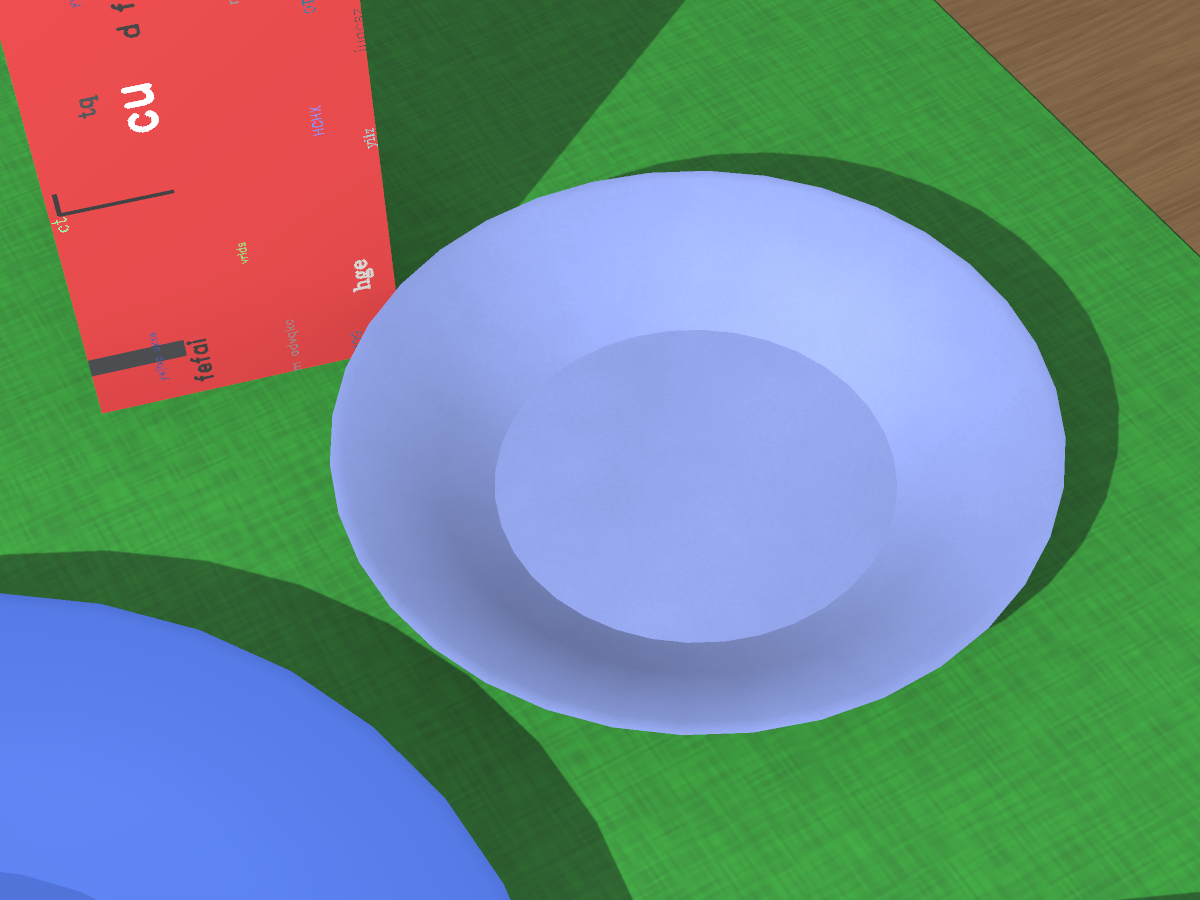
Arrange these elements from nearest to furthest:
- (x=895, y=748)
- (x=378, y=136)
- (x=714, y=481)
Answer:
(x=895, y=748), (x=714, y=481), (x=378, y=136)

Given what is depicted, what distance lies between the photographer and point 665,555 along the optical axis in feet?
1.776

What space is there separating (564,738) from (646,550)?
0.162 feet

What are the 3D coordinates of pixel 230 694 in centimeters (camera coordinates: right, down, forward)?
(-7.5, 5.0, 50.1)

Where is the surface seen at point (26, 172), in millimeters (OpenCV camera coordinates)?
(-146, -71, 629)

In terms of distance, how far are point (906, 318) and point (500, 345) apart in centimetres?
9.4

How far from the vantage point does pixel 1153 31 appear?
1691 mm

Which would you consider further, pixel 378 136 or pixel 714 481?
pixel 378 136

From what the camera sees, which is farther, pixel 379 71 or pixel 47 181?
pixel 379 71

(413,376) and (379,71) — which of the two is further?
(379,71)

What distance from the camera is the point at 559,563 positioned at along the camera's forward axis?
21.28 inches

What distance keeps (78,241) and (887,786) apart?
208mm

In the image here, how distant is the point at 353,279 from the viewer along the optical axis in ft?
1.854

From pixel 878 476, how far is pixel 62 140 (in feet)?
0.631

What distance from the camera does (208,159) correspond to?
52.6 centimetres

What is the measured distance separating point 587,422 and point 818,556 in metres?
0.064

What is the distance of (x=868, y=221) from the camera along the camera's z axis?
58.1cm

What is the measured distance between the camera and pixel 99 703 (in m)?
0.505

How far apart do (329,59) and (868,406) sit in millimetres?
148

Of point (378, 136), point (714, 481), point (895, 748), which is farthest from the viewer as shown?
point (378, 136)

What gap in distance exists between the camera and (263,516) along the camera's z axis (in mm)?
556

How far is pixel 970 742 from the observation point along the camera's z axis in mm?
513

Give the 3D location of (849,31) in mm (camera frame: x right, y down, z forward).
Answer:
(66, -111, 657)
